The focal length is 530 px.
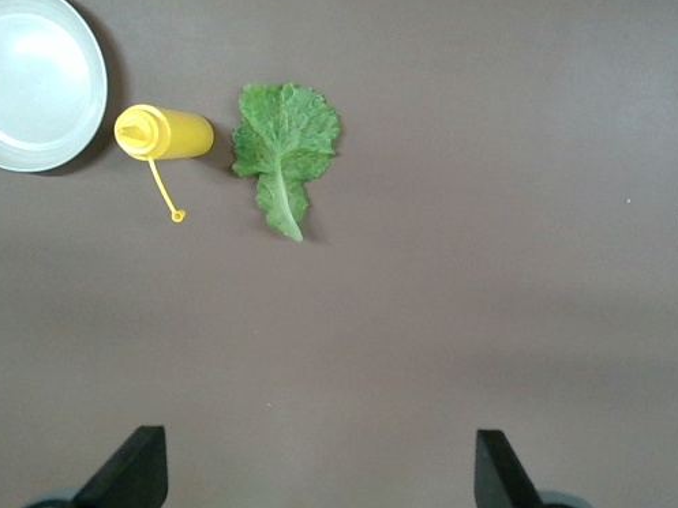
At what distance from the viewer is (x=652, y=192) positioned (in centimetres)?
57.6

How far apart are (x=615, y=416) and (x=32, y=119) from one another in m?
0.77

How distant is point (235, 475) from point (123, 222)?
1.152 ft

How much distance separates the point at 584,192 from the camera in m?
0.58

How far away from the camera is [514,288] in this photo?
0.61 metres

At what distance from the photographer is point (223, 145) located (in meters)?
0.60

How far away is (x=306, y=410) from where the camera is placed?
66.1 centimetres

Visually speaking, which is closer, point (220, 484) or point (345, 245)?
point (345, 245)

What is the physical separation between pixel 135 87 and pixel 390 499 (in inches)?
23.20

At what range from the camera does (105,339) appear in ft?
2.16

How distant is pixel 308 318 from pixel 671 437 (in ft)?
1.56

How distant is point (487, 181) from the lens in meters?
0.59

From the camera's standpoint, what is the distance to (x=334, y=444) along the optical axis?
2.195 feet

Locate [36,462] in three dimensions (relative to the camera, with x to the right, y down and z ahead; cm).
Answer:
(-39.6, 27.3, 70.3)

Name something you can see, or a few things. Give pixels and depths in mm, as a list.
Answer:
- yellow squeeze bottle [165, 134]: 466 mm
- cream-white plate [14, 75]: 593 mm
- green lettuce leaf [284, 146]: 573 mm

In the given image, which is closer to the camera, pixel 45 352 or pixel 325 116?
pixel 325 116

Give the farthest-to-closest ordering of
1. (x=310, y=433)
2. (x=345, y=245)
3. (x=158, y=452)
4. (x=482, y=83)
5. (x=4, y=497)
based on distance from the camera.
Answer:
(x=4, y=497) → (x=310, y=433) → (x=345, y=245) → (x=482, y=83) → (x=158, y=452)

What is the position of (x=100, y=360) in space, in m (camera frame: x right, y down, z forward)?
(-0.296, 0.132, 0.666)
